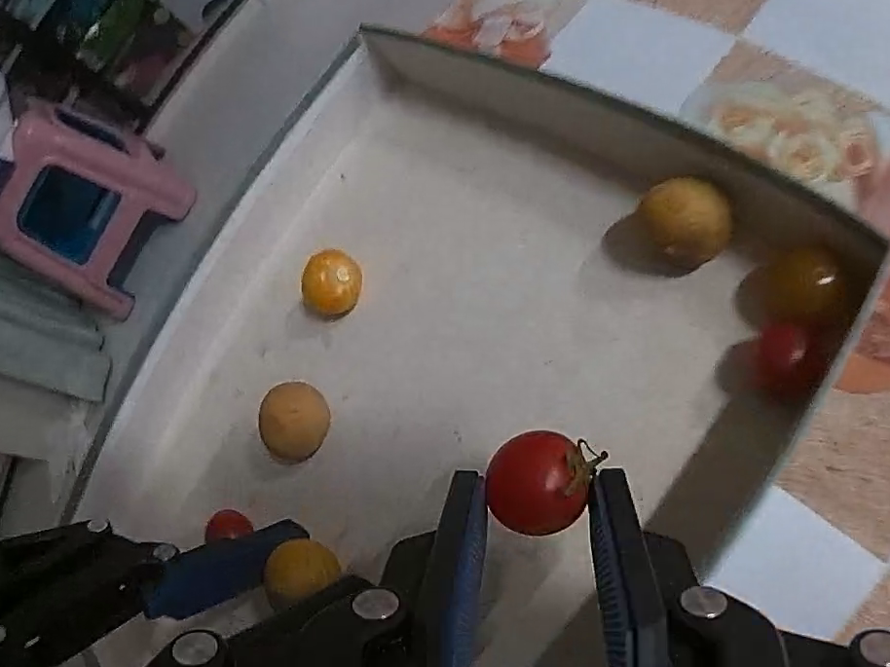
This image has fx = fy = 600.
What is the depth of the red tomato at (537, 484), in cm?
12.1
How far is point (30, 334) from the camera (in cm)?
99.9
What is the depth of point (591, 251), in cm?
18.7
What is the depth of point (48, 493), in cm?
112.3
